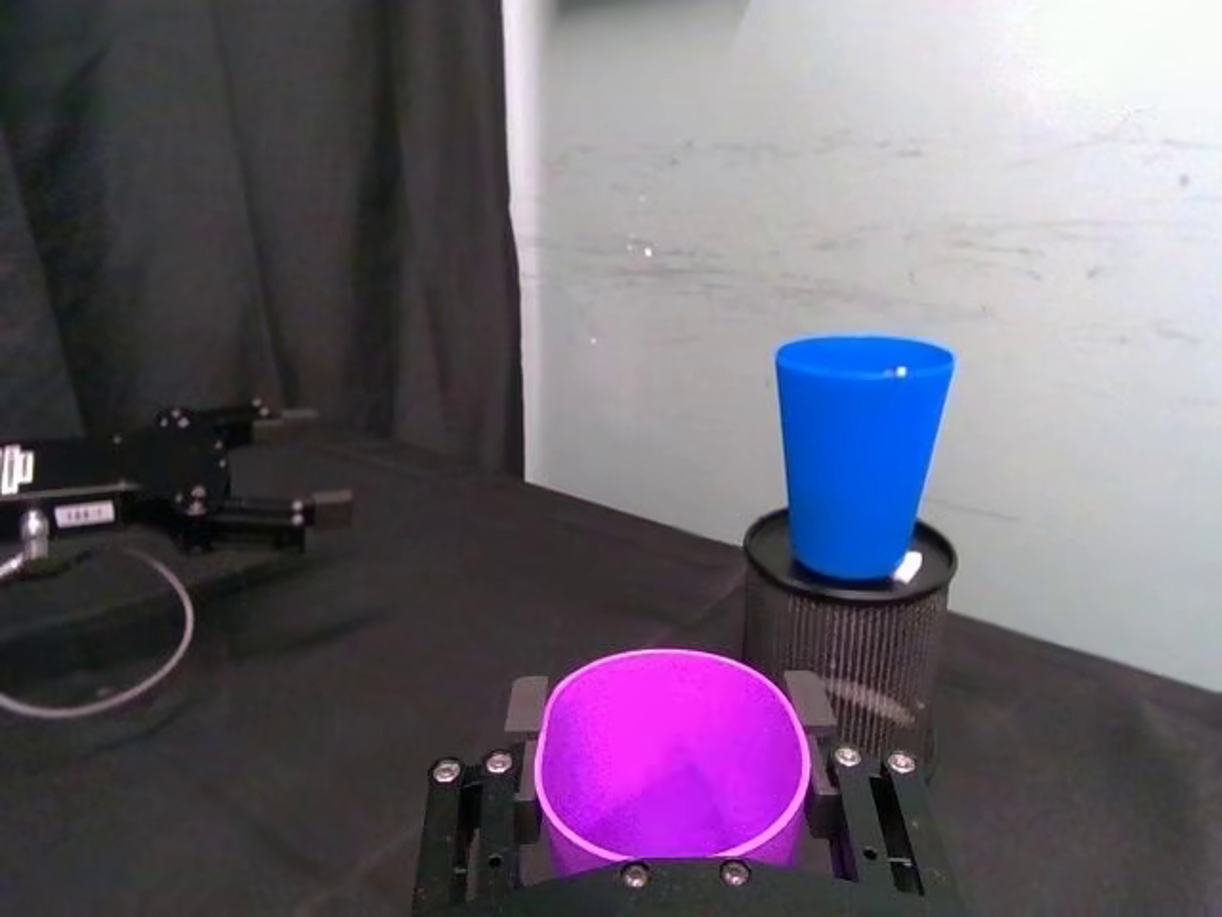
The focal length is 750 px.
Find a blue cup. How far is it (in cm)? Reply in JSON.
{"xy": [863, 400], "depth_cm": 24.7}
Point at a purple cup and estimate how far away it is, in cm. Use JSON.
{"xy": [673, 749], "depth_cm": 16.9}
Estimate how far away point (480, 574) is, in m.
0.506
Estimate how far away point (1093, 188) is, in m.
0.599
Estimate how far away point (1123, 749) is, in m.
0.330
